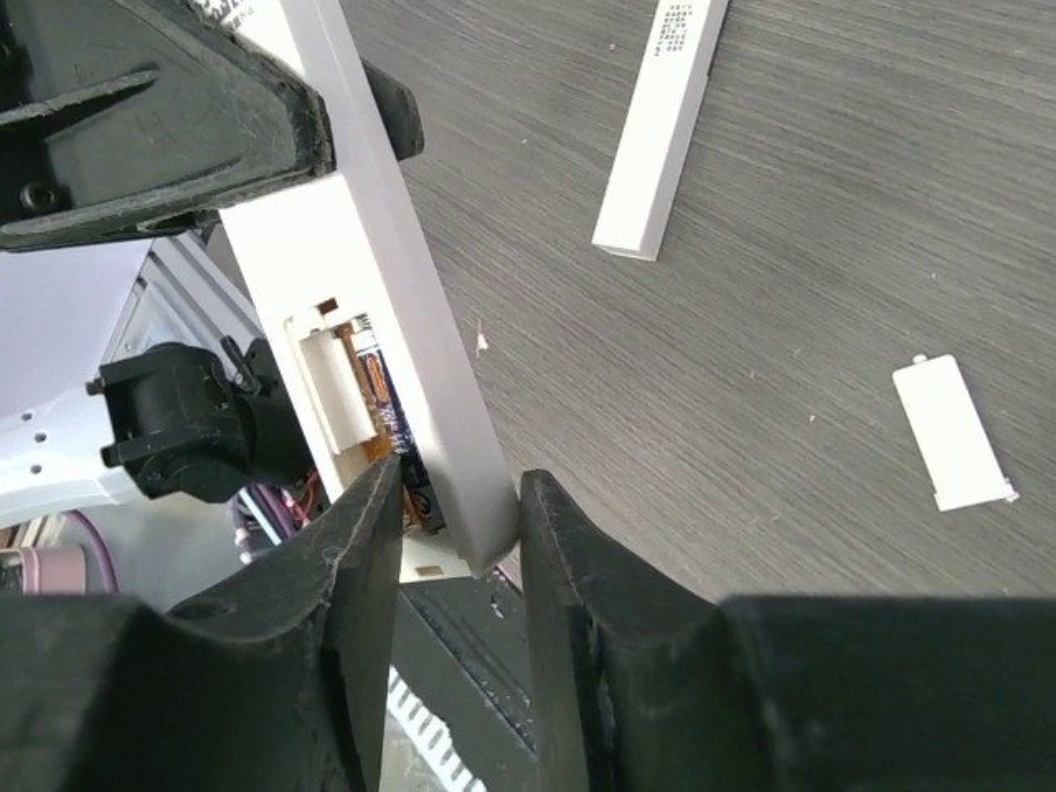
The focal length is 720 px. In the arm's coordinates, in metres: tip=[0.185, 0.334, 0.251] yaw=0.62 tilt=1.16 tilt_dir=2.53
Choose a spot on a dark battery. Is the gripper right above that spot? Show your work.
Dark battery: at (388, 405)
Where the gripper would land: (778, 500)
Offset right in the image ≈ -0.005 m
Offset up in the image ≈ 0.014 m
Image right, in the arm's axes = (cos(yaw), sin(yaw)) = (cos(0.62), sin(0.62)) = (0.814, 0.581)
Image up, in the arm's axes = (-sin(yaw), cos(yaw)) = (-0.581, 0.814)
Move = offset right × image right + offset up × image up = -0.005 × (0.814, 0.581) + 0.014 × (-0.581, 0.814) = (-0.012, 0.008) m
New position = tip + move = (0.185, 0.334) + (-0.012, 0.008) = (0.173, 0.342) m
Length of the move = √((-0.012)² + 0.008²) = 0.014 m
Lined up (within 0.02 m)? 0.014 < 0.02, so yes
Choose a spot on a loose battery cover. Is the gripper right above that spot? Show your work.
Loose battery cover: at (952, 433)
Where the gripper would land: (778, 500)
Offset right in the image ≈ 0.072 m
Offset up in the image ≈ 0.027 m
Image right, in the arm's axes = (cos(yaw), sin(yaw)) = (cos(0.62), sin(0.62)) = (0.814, 0.581)
Image up, in the arm's axes = (-sin(yaw), cos(yaw)) = (-0.581, 0.814)
Move = offset right × image right + offset up × image up = 0.072 × (0.814, 0.581) + 0.027 × (-0.581, 0.814) = (0.043, 0.064) m
New position = tip + move = (0.185, 0.334) + (0.043, 0.064) = (0.228, 0.398) m
Length of the move = √(0.043² + 0.064²) = 0.077 m
Lined up (within 0.02 m)? 0.077 ≥ 0.02, so no
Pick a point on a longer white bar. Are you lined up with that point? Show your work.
Longer white bar: at (665, 124)
Where the gripper would land: (778, 500)
Offset right in the image ≈ -0.033 m
Offset up in the image ≈ 0.188 m
Image right, in the arm's axes = (cos(yaw), sin(yaw)) = (cos(0.62), sin(0.62)) = (0.814, 0.581)
Image up, in the arm's axes = (-sin(yaw), cos(yaw)) = (-0.581, 0.814)
Move = offset right × image right + offset up × image up = -0.033 × (0.814, 0.581) + 0.188 × (-0.581, 0.814) = (-0.136, 0.134) m
New position = tip + move = (0.185, 0.334) + (-0.136, 0.134) = (0.049, 0.468) m
Length of the move = √((-0.136)² + 0.134²) = 0.191 m
Lined up (within 0.02 m)? 0.191 ≥ 0.02, so no
